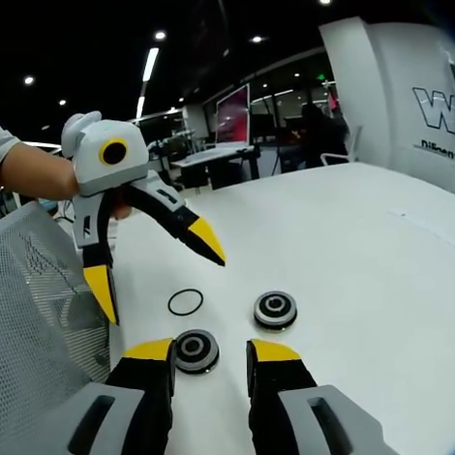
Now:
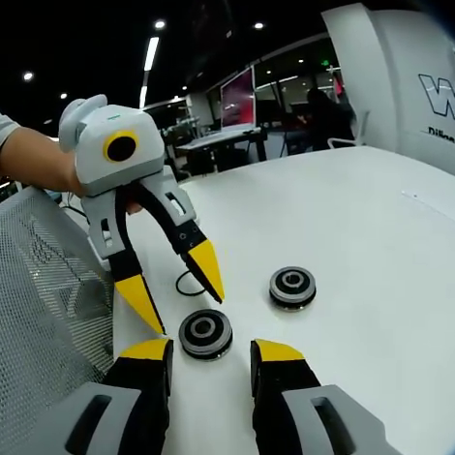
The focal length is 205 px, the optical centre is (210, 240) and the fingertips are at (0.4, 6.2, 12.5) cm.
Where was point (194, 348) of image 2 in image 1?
[185, 365]
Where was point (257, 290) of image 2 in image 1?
[242, 312]
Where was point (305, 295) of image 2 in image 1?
[286, 318]
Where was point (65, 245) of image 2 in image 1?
[59, 257]
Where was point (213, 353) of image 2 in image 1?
[202, 368]
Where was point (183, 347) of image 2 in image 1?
[175, 362]
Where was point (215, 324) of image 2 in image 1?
[203, 343]
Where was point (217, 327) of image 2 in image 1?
[205, 346]
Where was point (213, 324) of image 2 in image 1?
[201, 343]
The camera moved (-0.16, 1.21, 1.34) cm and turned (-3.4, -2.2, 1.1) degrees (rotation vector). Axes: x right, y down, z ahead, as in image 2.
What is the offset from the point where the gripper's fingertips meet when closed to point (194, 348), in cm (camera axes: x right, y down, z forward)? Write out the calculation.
Same point in image 1: (185, 365)
Lens distortion: too large to triangulate
Depth ≈ 13.4 cm
Right of the camera ≈ -1.2 cm
Down from the camera ≈ 7.9 cm
Offset = (right, down, depth) − fingertips = (-1.2, 7.9, 13.4) − (0.4, 6.2, 12.5) = (-1.6, 1.7, 0.9) cm
Between the fingers? maybe
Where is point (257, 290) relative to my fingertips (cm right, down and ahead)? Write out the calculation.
Same point in image 1: (242, 312)
Lens distortion: small
With the camera's turn undone = (242, 312) rotated by (3.4, 2.2, -1.1) degrees = (251, 298)
Parallax in y = 298 − 290 = 8 px, too small to triangulate
Depth ≈ 19.2 cm
Right of the camera ≈ 4.5 cm
Down from the camera ≈ 5.0 cm
Offset = (right, down, depth) − fingertips = (4.5, 5.0, 19.2) − (0.4, 6.2, 12.5) = (4.1, -1.2, 6.7) cm
Between the fingers? no
